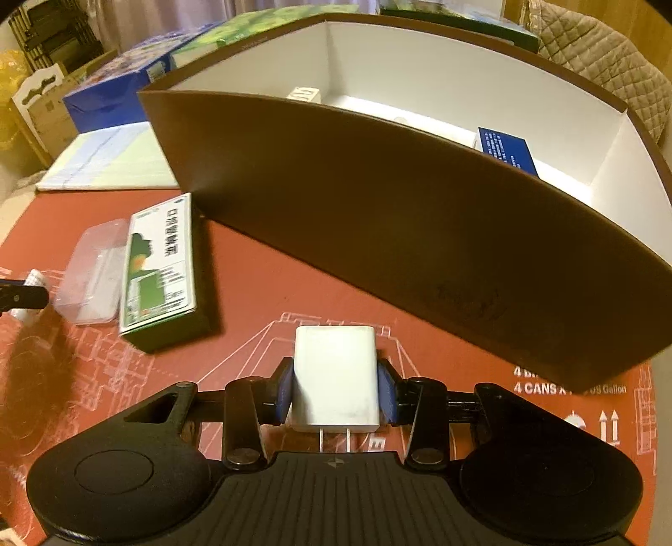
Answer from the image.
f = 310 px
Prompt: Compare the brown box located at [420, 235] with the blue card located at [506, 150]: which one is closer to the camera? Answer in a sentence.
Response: Comparing how far the brown box located at [420, 235] and the blue card located at [506, 150] are from the camera, the nearer is the brown box.

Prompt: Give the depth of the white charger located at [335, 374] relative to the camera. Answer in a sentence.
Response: The estimated depth of the white charger located at [335, 374] from the camera is 12.7 cm.

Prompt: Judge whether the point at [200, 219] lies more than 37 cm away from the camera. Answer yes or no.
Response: No

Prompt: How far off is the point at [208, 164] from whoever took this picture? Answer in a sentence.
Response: The camera is separated from the point at [208, 164] by 17.8 cm.

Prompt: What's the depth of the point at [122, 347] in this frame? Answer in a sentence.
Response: In this image, the depth of the point at [122, 347] is roughly 18.4 cm.

